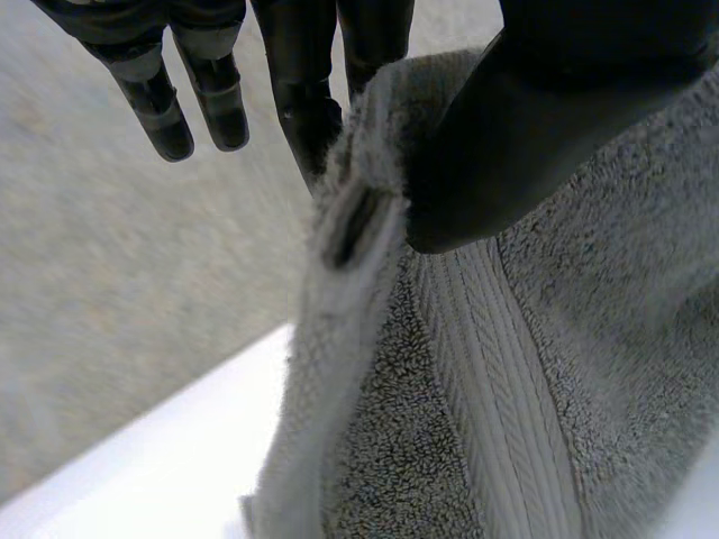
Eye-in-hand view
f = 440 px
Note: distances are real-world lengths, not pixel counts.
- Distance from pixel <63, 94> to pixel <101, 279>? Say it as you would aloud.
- Twenty-four centimetres.
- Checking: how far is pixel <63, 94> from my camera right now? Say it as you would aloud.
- Fifty-six centimetres.
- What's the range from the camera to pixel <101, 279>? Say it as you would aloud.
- Fifty-nine centimetres.
